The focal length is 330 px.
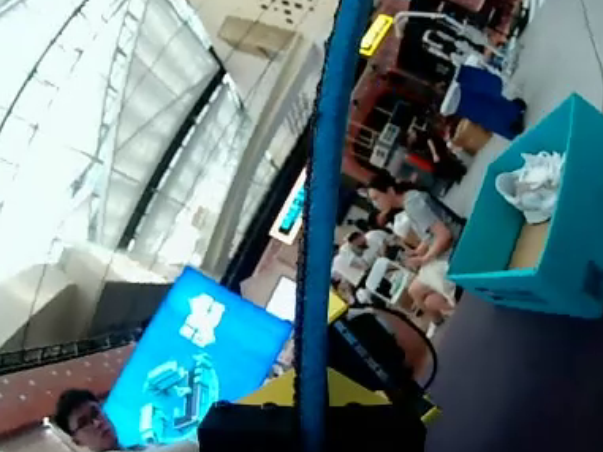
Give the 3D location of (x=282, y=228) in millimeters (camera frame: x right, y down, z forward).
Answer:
(-428, 52, 7526)

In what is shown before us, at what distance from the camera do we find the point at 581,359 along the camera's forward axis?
0.30 meters

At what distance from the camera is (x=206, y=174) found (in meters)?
6.45

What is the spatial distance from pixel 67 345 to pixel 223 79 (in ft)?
18.46

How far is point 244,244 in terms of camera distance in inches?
283.76

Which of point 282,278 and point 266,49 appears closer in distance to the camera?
point 266,49

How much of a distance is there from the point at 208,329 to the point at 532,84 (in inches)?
155.64

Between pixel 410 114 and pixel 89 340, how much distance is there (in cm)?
732.1

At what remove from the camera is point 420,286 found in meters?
2.02

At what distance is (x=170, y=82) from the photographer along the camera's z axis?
5337 mm

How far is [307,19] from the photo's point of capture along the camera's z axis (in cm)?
568.8

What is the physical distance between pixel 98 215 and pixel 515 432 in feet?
19.46

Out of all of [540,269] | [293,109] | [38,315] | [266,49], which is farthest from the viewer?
[293,109]

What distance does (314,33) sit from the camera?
19.459 feet

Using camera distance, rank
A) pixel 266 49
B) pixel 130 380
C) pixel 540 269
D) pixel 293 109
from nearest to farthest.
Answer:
pixel 540 269 → pixel 130 380 → pixel 266 49 → pixel 293 109

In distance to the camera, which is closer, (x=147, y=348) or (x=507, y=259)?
(x=507, y=259)

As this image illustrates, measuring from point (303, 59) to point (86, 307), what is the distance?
620.3 centimetres

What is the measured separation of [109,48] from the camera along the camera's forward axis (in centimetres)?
395.9

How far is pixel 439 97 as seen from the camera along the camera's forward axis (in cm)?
586.0

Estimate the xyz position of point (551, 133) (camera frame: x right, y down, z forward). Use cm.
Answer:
(42.8, -17.0, 44.3)

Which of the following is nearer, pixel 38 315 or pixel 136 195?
pixel 38 315

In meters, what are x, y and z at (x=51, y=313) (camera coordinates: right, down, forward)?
(-3.946, 1.290, 4.018)

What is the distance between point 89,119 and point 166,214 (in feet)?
8.20
